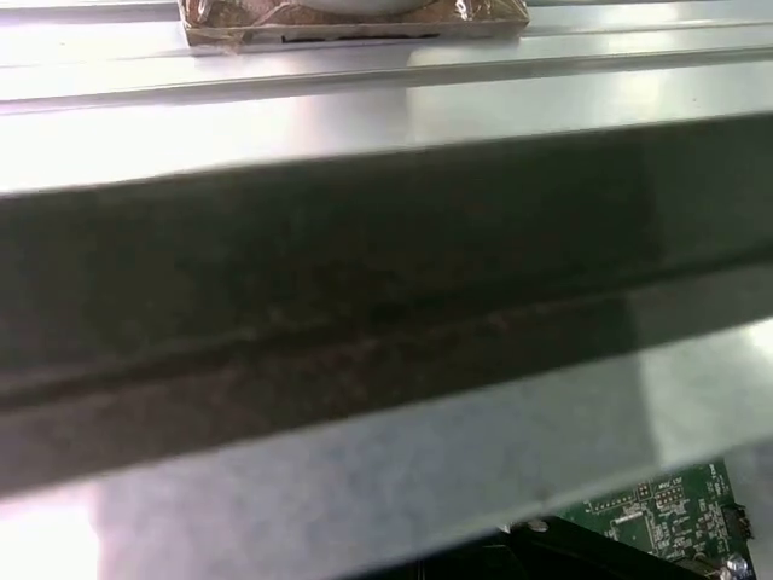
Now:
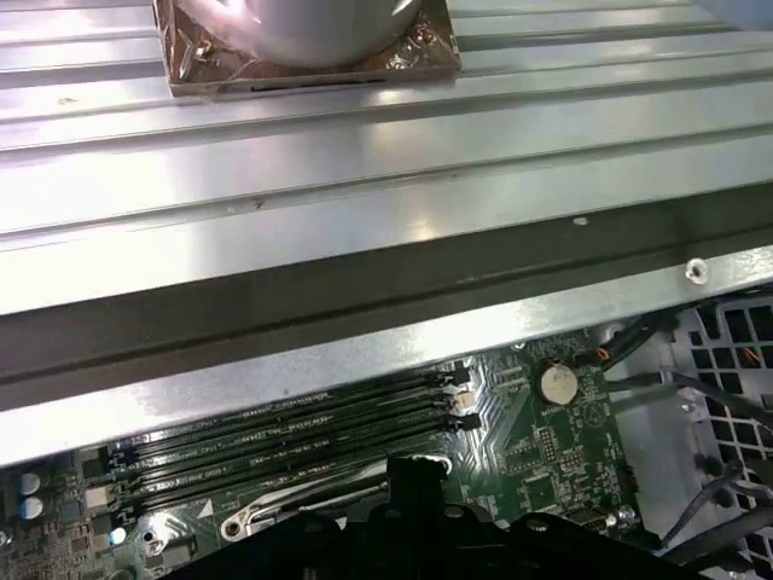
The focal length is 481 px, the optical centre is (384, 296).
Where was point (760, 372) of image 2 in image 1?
out of view
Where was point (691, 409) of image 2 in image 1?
out of view
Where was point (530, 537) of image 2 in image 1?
on the gripper
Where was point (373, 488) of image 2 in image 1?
hidden
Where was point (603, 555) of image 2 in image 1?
on the gripper
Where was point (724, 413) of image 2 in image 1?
out of view
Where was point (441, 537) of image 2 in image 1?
on the gripper
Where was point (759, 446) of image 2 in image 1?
out of view
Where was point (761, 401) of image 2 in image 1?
out of view
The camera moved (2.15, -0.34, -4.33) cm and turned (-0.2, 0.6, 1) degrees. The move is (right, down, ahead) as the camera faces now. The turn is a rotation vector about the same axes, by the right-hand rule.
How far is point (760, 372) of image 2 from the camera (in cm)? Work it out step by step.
Match in image 1: out of view, so can't triangulate
Depth by eye ~ 23.1 cm
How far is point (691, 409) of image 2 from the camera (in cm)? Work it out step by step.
Match in image 1: out of view, so can't triangulate
Depth by eye ~ 26.8 cm
